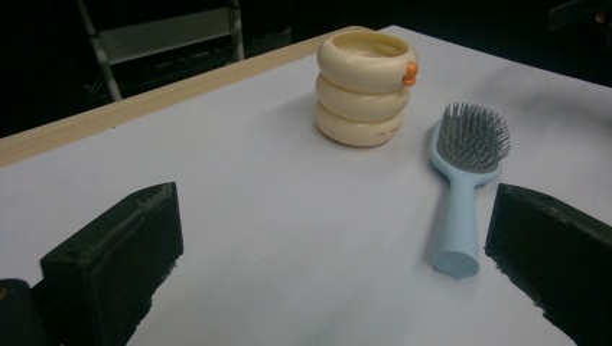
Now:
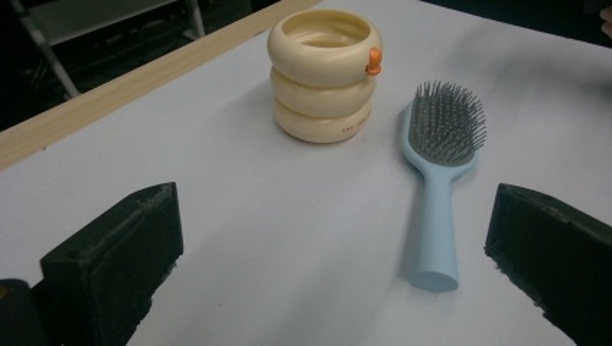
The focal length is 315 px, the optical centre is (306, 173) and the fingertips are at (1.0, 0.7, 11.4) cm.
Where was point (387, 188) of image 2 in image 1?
[414, 188]
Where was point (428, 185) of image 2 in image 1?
[452, 188]
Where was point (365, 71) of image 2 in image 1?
[402, 81]
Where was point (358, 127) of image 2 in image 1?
[391, 134]
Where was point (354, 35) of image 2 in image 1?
[392, 54]
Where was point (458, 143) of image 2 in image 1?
[483, 152]
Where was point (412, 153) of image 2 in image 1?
[439, 159]
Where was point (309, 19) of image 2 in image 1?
[354, 39]
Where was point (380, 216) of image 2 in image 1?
[406, 211]
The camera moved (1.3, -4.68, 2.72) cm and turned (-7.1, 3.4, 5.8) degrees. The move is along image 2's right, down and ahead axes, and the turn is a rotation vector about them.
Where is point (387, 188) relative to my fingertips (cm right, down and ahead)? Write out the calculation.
Same point in image 1: (414, 188)
Lens distortion: small
With the camera's turn undone = (414, 188) rotated by (7.1, -3.4, -5.8) degrees = (393, 139)
Parallax in y = 139 − 188 = -49 px
Pixels from centre = 139 − 173 = -34 px
Depth = (focal length × move down − pixels from centre × move ahead) ÷ parallax = (315 × (-4.68) − (-34) × 2.72) ÷ (-49) = (-1474.2 − (-92.48)) ÷ (-49) = -1381.72 ÷ (-49) = 28.2 cm
Right of the camera = (x − centre x) × depth ÷ focal length = (387 − 306) × 28.2 ÷ 315 = 7.3 cm
Down from the camera = (y − centre y) × depth ÷ focal length = (188 − 173) × 28.2 ÷ 315 = 1.3 cm
Offset = (right, down, depth) − fingertips = (7.3, 1.3, 28.2) − (1.0, 0.7, 11.4) = (6.3, 0.6, 16.8) cm
If I closed now, would that point be between the fingertips? no
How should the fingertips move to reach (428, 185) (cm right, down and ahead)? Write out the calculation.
Same point in image 1: (452, 188)
Lens distortion: small
With the camera's turn undone = (452, 188) rotated by (7.1, -3.4, -5.8) degrees = (429, 135)
Parallax in y = 135 − 185 = -50 px
Pixels from centre = 135 − 173 = -38 px
Depth = (focal length × move down − pixels from centre × move ahead) ÷ parallax = (315 × (-4.68) − (-38) × 2.72) ÷ (-50) = (-1474.2 − (-103.36)) ÷ (-50) = -1370.84 ÷ (-50) = 27.4 cm
Right of the camera = (x − centre x) × depth ÷ focal length = (428 − 306) × 27.4 ÷ 315 = 10.6 cm
Down from the camera = (y − centre y) × depth ÷ focal length = (185 − 173) × 27.4 ÷ 315 = 1.0 cm
Offset = (right, down, depth) − fingertips = (10.6, 1.0, 27.4) − (1.0, 0.7, 11.4) = (9.6, 0.3, 16.0) cm
If I closed now, would that point be between the fingertips? no
